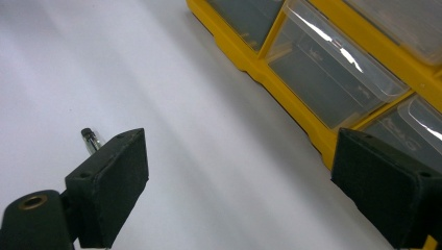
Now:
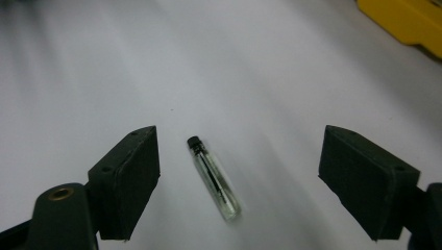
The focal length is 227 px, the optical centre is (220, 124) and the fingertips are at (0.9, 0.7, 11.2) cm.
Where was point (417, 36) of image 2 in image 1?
[243, 66]
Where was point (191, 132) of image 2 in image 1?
[84, 125]
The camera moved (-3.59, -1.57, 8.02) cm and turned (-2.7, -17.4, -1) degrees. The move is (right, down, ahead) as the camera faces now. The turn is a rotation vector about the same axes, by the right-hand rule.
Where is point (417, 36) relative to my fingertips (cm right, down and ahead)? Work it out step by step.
Match in image 1: (243, 66)
Lens distortion: small
Corrected for the turn = (243, 66) rotated by (2.7, 17.4, 1) degrees = (319, 50)
Parallax in x = 319 - 417 = -98 px
Pixels from centre = 319 - 220 = 99 px
Depth = (focal length * move right - pixels from centre * move ahead) / parallax = (227 * (-3.59) - 99 * 8.02) / (-98) = (-814.93 - 793.98) / (-98) = -1608.91 / (-98) = 16.4 cm
Right of the camera = (x - centre x) * depth / focal length = (417 - 220) * 16.4 / 227 = 14.2 cm
Down from the camera = (y - centre y) * depth / focal length = (36 - 124) * 16.4 / 227 = -6.4 cm
Offset = (right, down, depth) - fingertips = (14.2, -6.4, 16.4) - (0.9, 0.7, 11.2) = (13.3, -7.1, 5.2) cm
Is that point where the fingertips would close? no
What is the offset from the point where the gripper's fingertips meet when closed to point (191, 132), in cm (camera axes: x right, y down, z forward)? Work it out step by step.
Match in image 1: (84, 125)
Lens distortion: small
Corrected for the turn = (84, 125) rotated by (2.7, 17.4, 1) degrees = (165, 113)
Parallax in x = 165 - 191 = -26 px
Pixels from centre = 165 - 220 = -55 px
Depth = (focal length * move right - pixels from centre * move ahead) / parallax = (227 * (-3.59) - (-55) * 8.02) / (-26) = (-814.93 - (-441.1)) / (-26) = -373.83 / (-26) = 14.4 cm
Right of the camera = (x - centre x) * depth / focal length = (191 - 220) * 14.4 / 227 = -1.8 cm
Down from the camera = (y - centre y) * depth / focal length = (132 - 124) * 14.4 / 227 = 0.5 cm
Offset = (right, down, depth) - fingertips = (-1.8, 0.5, 14.4) - (0.9, 0.7, 11.2) = (-2.7, -0.2, 3.2) cm
Is that point where the fingertips would close? no
